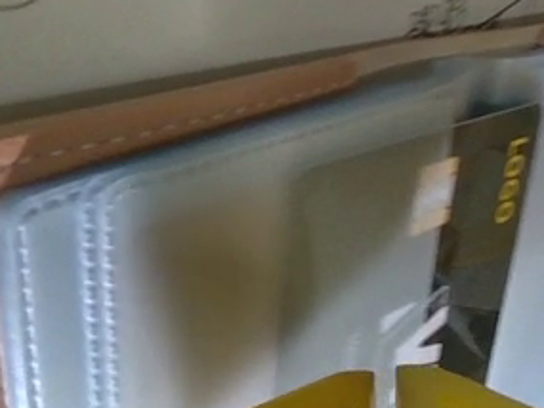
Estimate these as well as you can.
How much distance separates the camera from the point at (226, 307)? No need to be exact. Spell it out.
eighty-eight millimetres

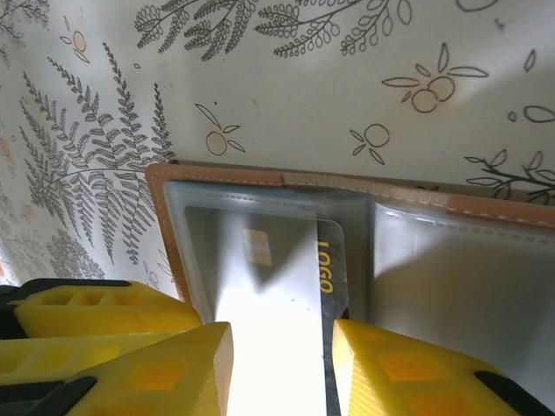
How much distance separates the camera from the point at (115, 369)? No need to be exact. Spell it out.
sixty-six millimetres

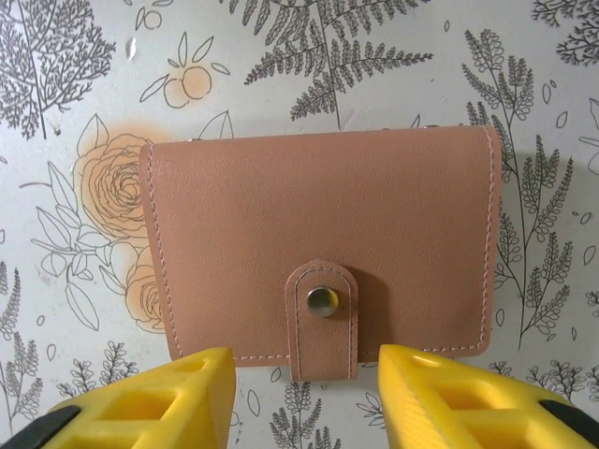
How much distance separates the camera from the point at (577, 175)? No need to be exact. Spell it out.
one hundred twenty-two millimetres

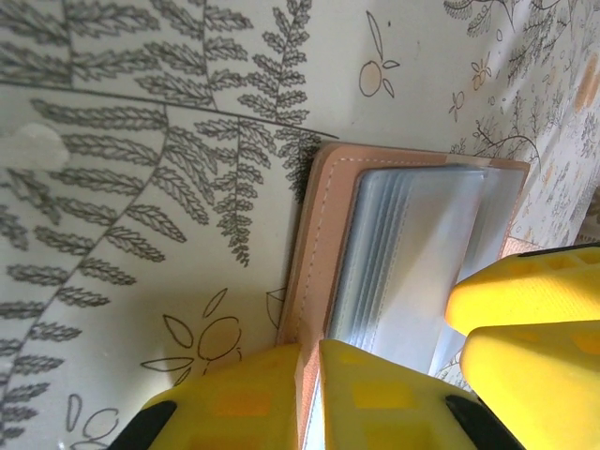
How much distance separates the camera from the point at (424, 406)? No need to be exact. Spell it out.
sixty millimetres

